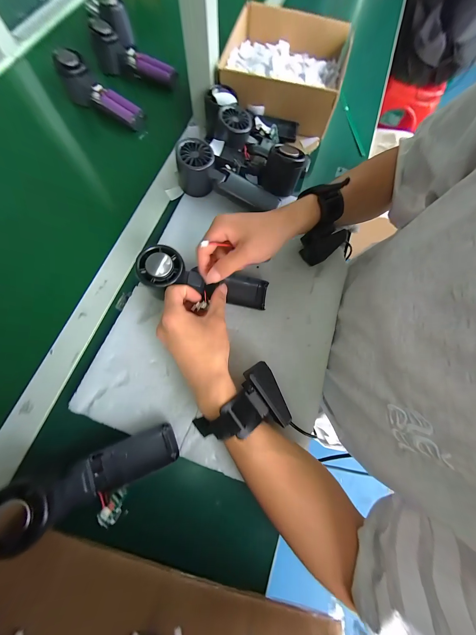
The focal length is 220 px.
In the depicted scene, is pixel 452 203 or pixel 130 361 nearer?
pixel 452 203

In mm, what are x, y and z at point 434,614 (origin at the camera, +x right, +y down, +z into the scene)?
(126, 191, 142)

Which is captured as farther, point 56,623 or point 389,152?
point 389,152

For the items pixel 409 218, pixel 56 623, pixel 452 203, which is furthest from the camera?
pixel 409 218

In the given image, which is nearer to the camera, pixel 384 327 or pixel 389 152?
pixel 384 327

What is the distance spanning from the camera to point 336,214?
0.28 metres

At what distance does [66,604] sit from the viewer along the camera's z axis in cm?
21.3

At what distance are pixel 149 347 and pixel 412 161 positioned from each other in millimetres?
394

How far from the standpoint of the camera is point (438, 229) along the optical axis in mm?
188

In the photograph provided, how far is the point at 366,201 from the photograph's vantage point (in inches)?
12.82

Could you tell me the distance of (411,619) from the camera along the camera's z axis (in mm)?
148

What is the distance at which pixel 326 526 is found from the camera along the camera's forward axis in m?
0.19

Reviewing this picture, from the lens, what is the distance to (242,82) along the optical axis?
35.7 centimetres

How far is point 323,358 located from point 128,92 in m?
0.65

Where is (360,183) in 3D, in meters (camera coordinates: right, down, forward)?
(0.177, -0.195, 0.319)

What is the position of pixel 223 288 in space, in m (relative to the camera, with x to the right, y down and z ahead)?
(-0.017, -0.036, 0.272)

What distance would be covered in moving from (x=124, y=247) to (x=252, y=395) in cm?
27.6

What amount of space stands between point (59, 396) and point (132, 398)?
0.09 meters

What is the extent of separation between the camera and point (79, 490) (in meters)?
0.22

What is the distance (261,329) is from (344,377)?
0.382 ft

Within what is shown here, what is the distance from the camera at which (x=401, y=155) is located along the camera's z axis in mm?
280

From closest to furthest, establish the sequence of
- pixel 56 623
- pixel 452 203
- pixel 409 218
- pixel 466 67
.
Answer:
1. pixel 452 203
2. pixel 56 623
3. pixel 409 218
4. pixel 466 67

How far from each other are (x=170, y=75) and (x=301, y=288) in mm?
501
